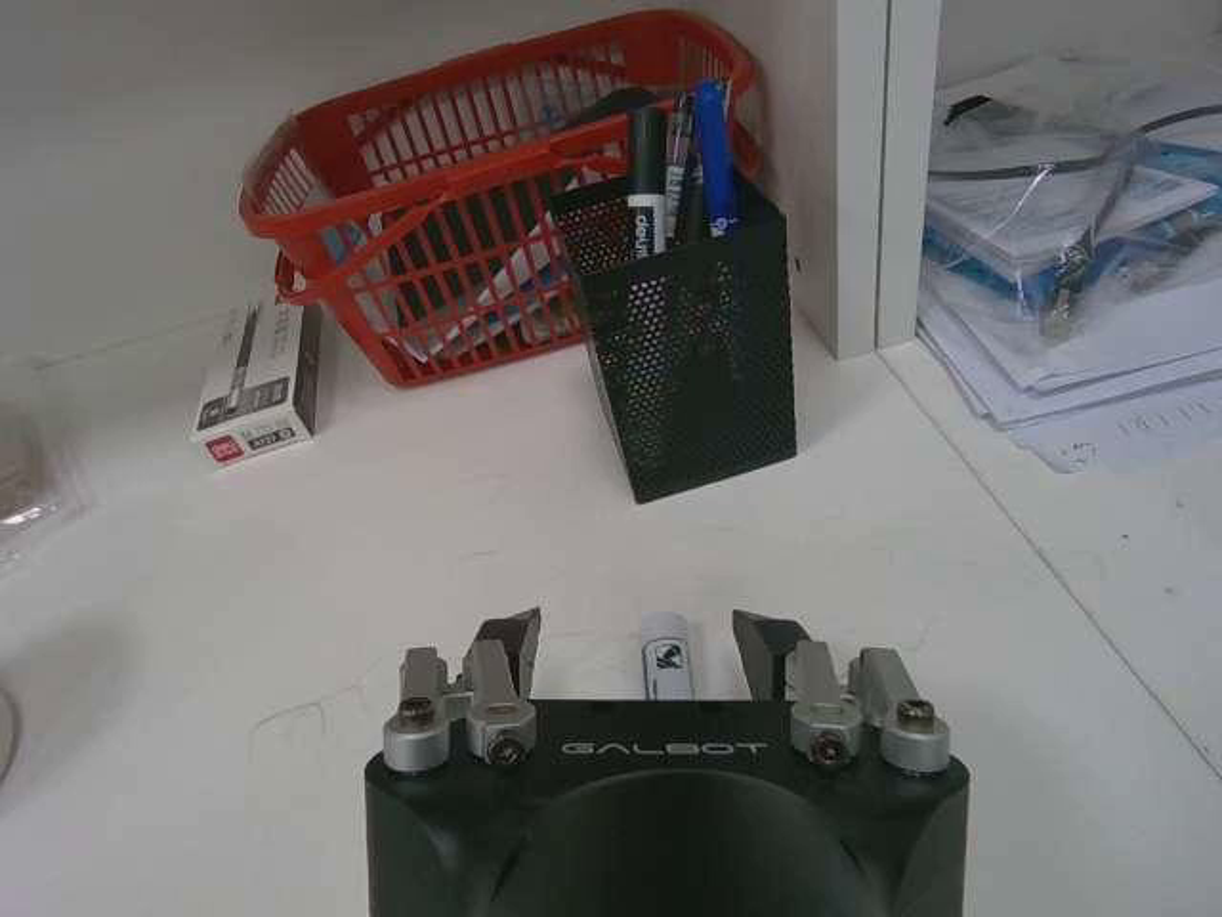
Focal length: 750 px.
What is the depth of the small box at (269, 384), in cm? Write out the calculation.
Actual span: about 6.6 cm
Edge pixels: (206, 378), (316, 390)
Span in the image = sqrt((316 - 206)^2 + (390 - 378)^2) = 111 px
Depth = focal length * actual span / span in the image = 750 * 6.6 / 111 = 44.6 cm
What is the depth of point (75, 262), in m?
0.497
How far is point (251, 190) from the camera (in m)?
0.356
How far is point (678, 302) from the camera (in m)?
0.258
